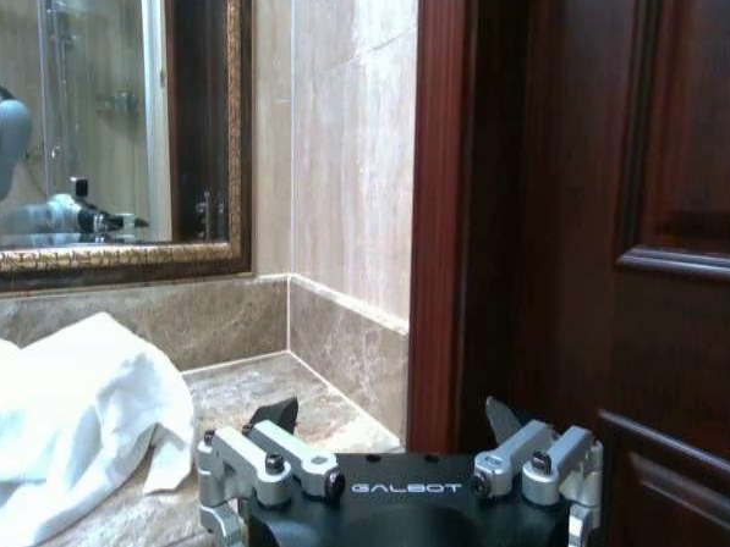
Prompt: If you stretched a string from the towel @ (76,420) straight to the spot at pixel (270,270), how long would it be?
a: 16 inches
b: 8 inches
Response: a

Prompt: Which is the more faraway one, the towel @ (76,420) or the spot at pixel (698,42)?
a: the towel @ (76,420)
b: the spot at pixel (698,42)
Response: a

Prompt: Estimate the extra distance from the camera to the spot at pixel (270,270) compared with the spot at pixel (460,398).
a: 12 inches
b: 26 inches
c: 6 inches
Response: a

